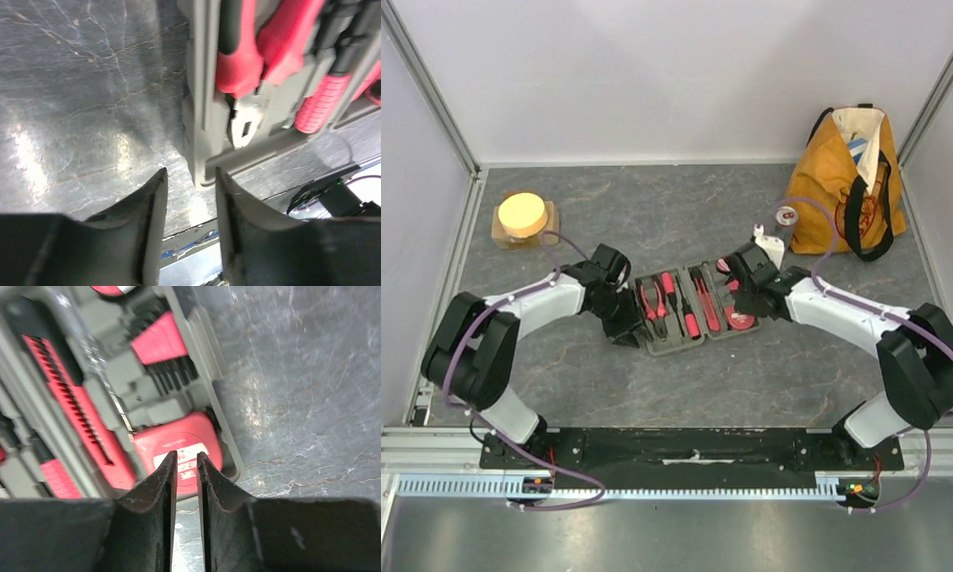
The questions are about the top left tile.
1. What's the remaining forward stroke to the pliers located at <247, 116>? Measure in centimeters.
2.0 centimeters
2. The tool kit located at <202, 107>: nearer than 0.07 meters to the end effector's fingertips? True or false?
True
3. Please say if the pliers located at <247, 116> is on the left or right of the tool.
Right
